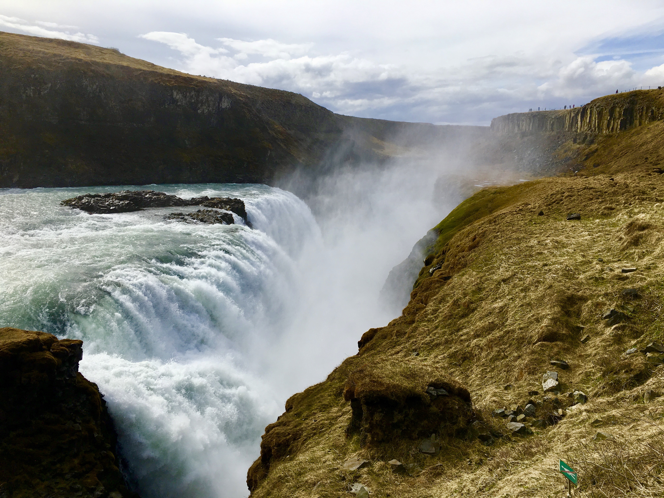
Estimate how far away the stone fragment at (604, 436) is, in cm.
930.0
